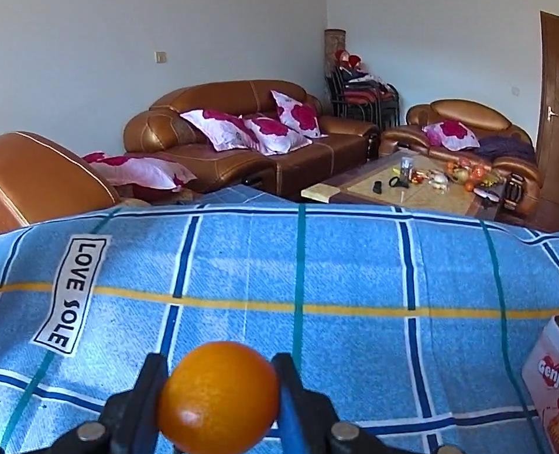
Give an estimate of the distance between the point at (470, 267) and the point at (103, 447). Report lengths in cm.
25.7

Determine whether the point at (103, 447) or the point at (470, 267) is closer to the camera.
point at (103, 447)

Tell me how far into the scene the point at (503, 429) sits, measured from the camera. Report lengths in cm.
15.7

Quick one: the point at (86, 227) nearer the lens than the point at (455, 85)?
Yes

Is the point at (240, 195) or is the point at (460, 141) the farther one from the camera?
point at (460, 141)

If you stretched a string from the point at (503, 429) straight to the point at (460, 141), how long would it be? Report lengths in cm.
321.8

